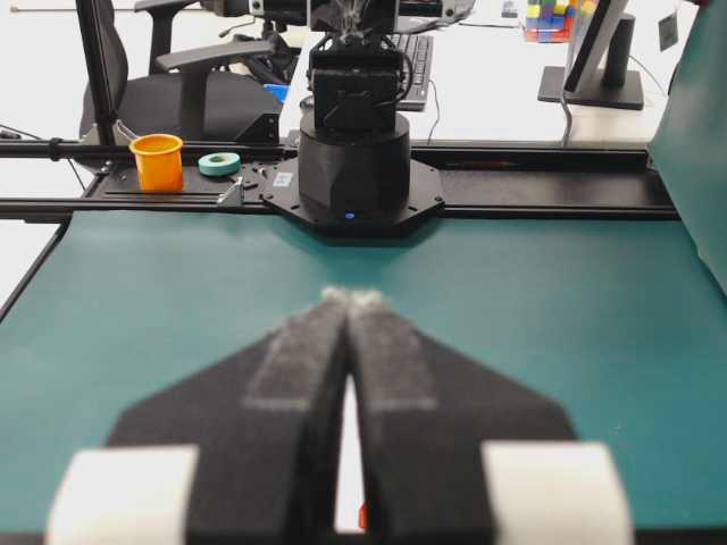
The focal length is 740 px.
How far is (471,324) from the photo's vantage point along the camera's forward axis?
661mm

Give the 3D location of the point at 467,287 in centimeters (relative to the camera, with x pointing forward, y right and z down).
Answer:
(71.4, 10.5, 0.5)

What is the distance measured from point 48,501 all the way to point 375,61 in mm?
459

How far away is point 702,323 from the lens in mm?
673

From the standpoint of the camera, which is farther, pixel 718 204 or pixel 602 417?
pixel 718 204

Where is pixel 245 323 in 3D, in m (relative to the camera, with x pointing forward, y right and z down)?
(0.654, -0.100, 0.035)

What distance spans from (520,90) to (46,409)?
1000 mm

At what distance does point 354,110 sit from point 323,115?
0.032 meters

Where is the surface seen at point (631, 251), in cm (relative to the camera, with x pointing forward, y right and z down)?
(78.7, 29.0, -3.4)

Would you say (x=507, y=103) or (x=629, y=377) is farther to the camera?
(x=507, y=103)

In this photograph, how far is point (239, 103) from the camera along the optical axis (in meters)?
1.734

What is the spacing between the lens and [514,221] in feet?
2.750

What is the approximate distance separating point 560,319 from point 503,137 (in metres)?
0.481

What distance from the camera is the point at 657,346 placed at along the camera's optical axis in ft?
2.099

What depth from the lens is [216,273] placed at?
2.377 ft

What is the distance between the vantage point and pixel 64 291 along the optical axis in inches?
27.10

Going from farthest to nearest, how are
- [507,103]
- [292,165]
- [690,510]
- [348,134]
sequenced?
1. [507,103]
2. [292,165]
3. [348,134]
4. [690,510]

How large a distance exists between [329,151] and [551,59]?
915 mm

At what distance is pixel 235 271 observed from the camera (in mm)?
728

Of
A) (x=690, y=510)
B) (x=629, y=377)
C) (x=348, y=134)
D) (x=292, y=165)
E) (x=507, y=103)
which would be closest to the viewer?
(x=690, y=510)

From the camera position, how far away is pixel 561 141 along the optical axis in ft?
3.375

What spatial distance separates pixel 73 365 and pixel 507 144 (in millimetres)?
622
